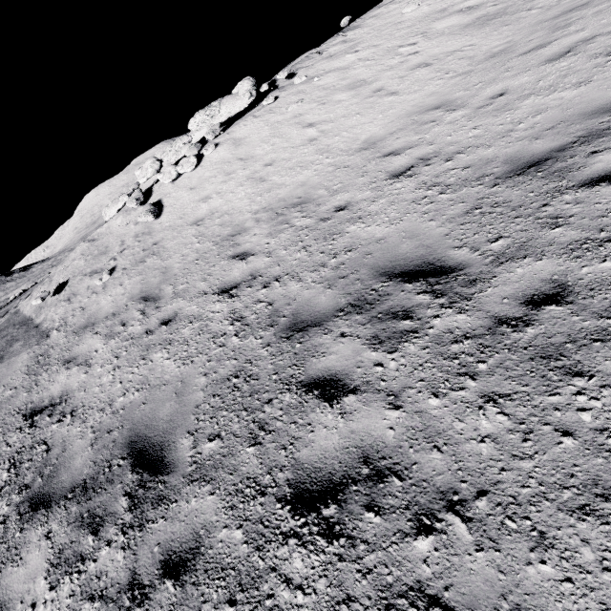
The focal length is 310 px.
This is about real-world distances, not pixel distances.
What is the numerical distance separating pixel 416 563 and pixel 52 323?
9790 millimetres

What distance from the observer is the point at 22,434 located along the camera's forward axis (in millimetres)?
5277

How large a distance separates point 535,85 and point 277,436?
7.97 m

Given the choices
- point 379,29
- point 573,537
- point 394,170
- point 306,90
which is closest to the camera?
point 573,537

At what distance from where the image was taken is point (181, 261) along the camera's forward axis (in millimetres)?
7629

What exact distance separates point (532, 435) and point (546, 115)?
18.9 ft

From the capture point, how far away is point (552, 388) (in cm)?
237

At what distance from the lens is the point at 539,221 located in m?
3.62

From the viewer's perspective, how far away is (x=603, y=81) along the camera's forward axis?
507 centimetres

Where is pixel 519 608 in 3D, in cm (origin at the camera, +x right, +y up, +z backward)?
(117, -166, -167)

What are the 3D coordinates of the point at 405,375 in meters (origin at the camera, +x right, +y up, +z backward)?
(0.99, -0.69, -3.02)

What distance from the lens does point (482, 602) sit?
1.74m

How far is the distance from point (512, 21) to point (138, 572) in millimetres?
14104

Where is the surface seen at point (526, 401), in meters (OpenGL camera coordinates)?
(1.73, -0.75, -2.39)

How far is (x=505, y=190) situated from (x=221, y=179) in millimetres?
8237

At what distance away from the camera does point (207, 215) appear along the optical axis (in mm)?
9000

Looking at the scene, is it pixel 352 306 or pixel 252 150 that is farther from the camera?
pixel 252 150

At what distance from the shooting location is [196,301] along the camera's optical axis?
603 centimetres

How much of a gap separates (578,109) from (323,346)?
18.5 feet

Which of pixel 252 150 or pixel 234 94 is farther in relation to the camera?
pixel 234 94

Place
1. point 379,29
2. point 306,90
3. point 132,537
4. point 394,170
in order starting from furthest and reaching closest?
point 379,29 → point 306,90 → point 394,170 → point 132,537

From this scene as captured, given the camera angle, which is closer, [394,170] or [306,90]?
[394,170]

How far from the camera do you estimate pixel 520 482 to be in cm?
205
